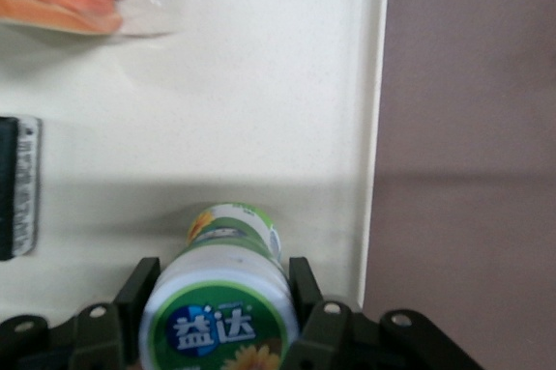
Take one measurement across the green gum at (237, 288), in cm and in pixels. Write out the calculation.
Real size ≈ 4.6 cm
Edges: (153, 288), (289, 288)
Size in pixels = 289 - 153 = 136 px
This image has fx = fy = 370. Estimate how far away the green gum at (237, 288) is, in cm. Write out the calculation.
Depth = focal length × real size / size in pixels = 370 × 4.6 / 136 = 12.5 cm
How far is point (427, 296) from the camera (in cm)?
21.0
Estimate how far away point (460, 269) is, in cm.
20.9
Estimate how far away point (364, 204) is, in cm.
20.5
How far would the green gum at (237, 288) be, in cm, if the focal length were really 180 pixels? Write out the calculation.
Depth = focal length × real size / size in pixels = 180 × 4.6 / 136 = 6.1 cm
